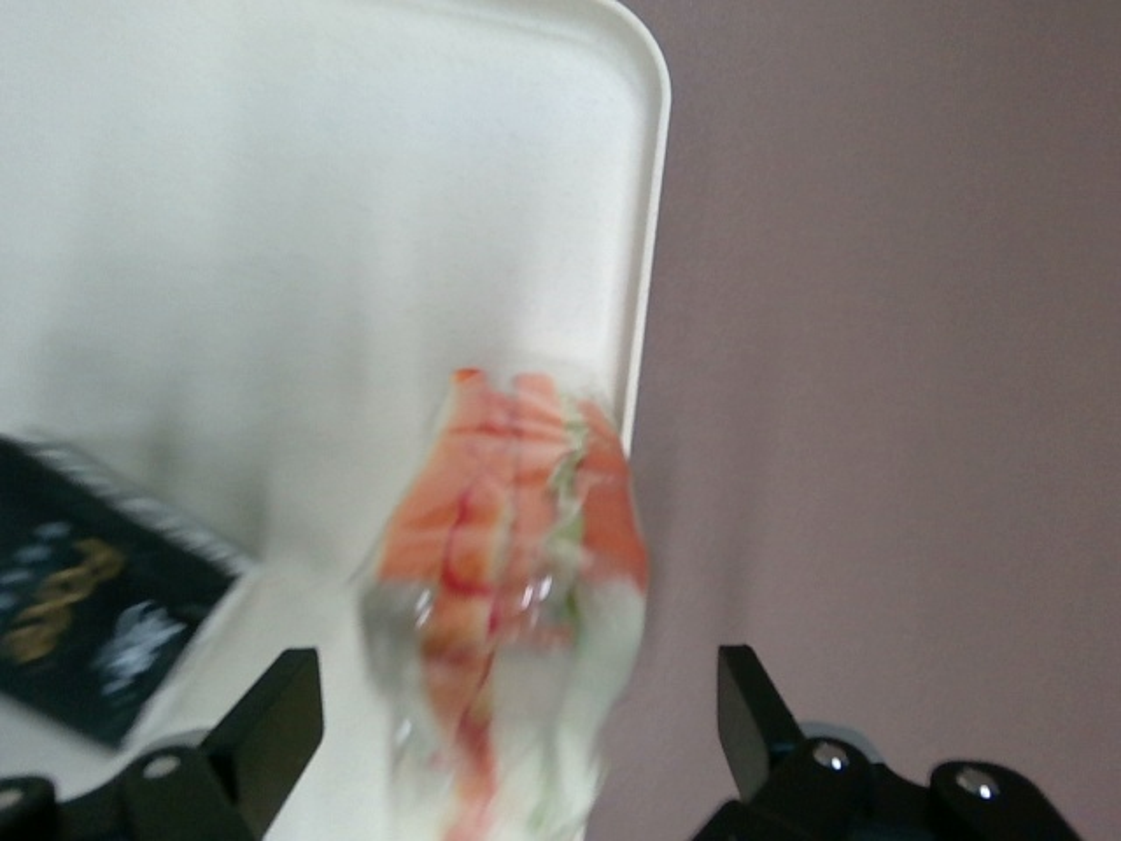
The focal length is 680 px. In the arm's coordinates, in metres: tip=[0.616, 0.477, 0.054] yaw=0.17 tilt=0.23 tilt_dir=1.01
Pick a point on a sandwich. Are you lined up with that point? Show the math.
Sandwich: pixel (510, 545)
Where the gripper would land: (526, 653)
Offset right in the picture ≈ -0.003 m
Offset up in the picture ≈ 0.024 m
Picture right, in the arm's axes = (cos(yaw), sin(yaw)) = (cos(0.17), sin(0.17)) = (0.986, 0.169)
Picture up, in the arm's axes = (-sin(yaw), cos(yaw)) = (-0.169, 0.986)
Move = offset right × picture right + offset up × picture up = -0.003 × (0.986, 0.169) + 0.024 × (-0.169, 0.986) = (-0.007, 0.023) m
New position = tip + move = (0.616, 0.477) + (-0.007, 0.023) = (0.609, 0.500) m
Distance to move = √((-0.007)² + 0.023²) = 0.024 m
Lined up (within 0.02 m)? 0.024 ≥ 0.02, so no
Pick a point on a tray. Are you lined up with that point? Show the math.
Tray: pixel (352, 211)
Where the gripper would land: (526, 653)
Offset right in the picture ≈ -0.047 m
Offset up in the picture ≈ 0.123 m
Picture right, in the arm's axes = (cos(yaw), sin(yaw)) = (cos(0.17), sin(0.17)) = (0.986, 0.169)
Picture up, in the arm's axes = (-sin(yaw), cos(yaw)) = (-0.169, 0.986)
Move = offset right × picture right + offset up × picture up = -0.047 × (0.986, 0.169) + 0.123 × (-0.169, 0.986) = (-0.067, 0.113) m
New position = tip + move = (0.616, 0.477) + (-0.067, 0.113) = (0.549, 0.590) m
Distance to move = √((-0.067)² + 0.113²) = 0.131 m
Lined up (within 0.02 m)? 0.131 ≥ 0.02, so no
